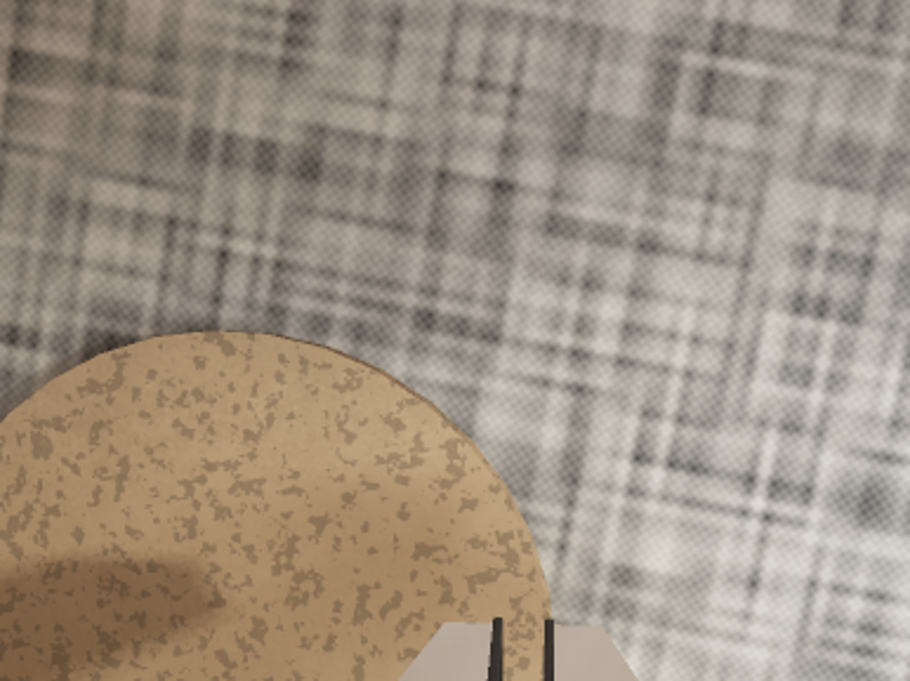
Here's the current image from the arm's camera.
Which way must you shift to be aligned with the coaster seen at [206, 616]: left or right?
The answer is left.
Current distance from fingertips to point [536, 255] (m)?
The gap is 0.056 meters.
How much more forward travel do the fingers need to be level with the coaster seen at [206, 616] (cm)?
3.2 centimeters or so.
